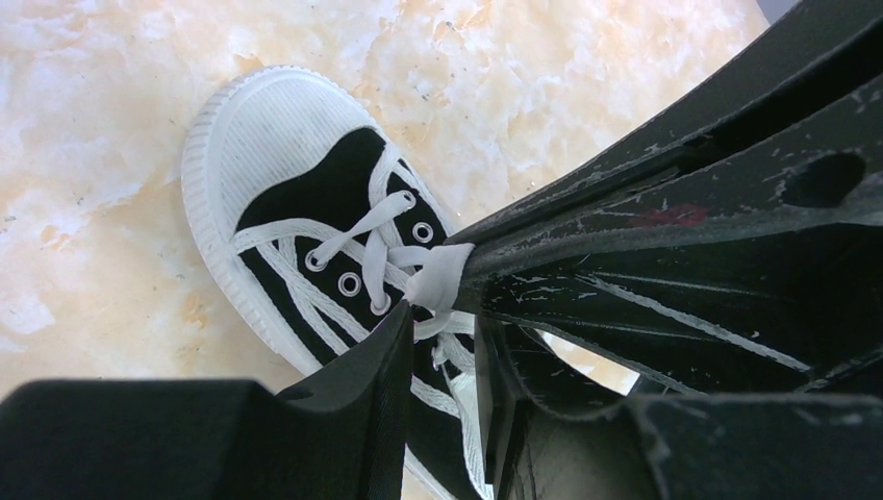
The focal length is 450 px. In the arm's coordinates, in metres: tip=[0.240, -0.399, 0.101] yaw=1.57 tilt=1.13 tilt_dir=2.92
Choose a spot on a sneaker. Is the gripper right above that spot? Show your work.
Sneaker: pixel (317, 219)
Spot straight below the gripper: (448, 308)
Offset right in the image ≈ -0.039 m
Offset up in the image ≈ 0.036 m
Image right, in the arm's axes = (cos(yaw), sin(yaw)) = (cos(1.57), sin(1.57)) = (0.001, 1.000)
Image up, in the arm's axes = (-sin(yaw), cos(yaw)) = (-1.000, 0.001)
Move = offset right × image right + offset up × image up = -0.039 × (0.001, 1.000) + 0.036 × (-1.000, 0.001) = (-0.036, -0.039) m
Target = tip + move = (0.240, -0.399) + (-0.036, -0.039) = (0.204, -0.438) m
Length of the move = √((-0.036)² + (-0.039)²) = 0.053 m
Lined up (within 0.02 m)? 0.053 ≥ 0.02, so no
